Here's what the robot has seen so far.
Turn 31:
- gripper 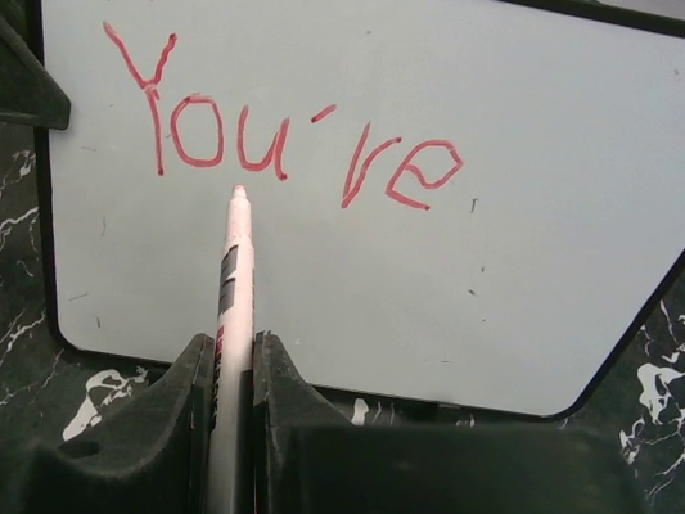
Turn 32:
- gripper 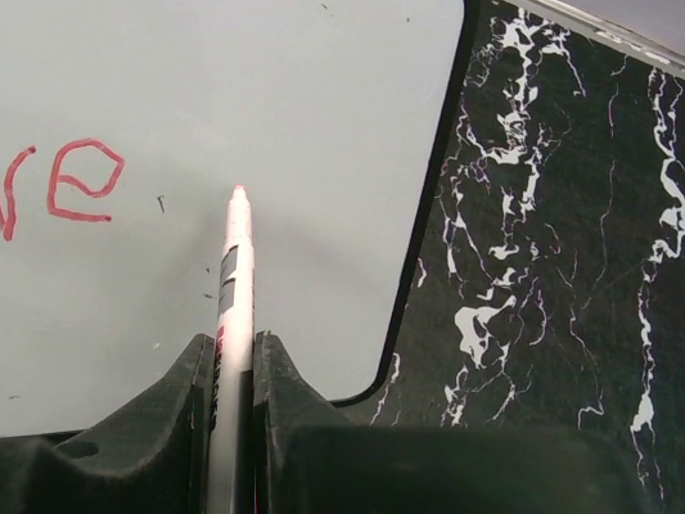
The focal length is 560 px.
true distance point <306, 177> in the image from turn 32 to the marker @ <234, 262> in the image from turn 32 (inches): 2.5
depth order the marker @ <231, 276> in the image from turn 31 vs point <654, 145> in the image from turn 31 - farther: point <654, 145> in the image from turn 31
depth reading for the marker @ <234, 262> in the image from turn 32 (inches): 6.3
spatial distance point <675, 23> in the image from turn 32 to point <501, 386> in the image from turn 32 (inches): 14.4
